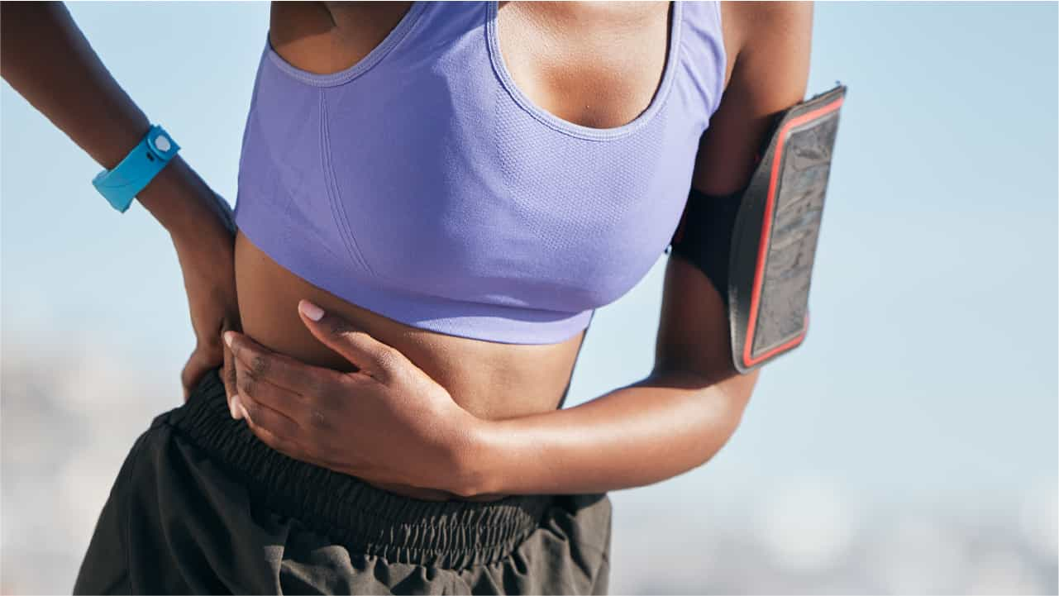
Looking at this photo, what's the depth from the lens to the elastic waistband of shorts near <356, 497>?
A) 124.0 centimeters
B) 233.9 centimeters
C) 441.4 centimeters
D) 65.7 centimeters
A
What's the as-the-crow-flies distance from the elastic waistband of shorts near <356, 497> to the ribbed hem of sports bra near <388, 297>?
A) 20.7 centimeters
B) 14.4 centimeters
B
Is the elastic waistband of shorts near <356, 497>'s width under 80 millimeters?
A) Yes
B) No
A
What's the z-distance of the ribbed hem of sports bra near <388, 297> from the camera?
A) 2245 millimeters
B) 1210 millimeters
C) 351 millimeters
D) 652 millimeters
B
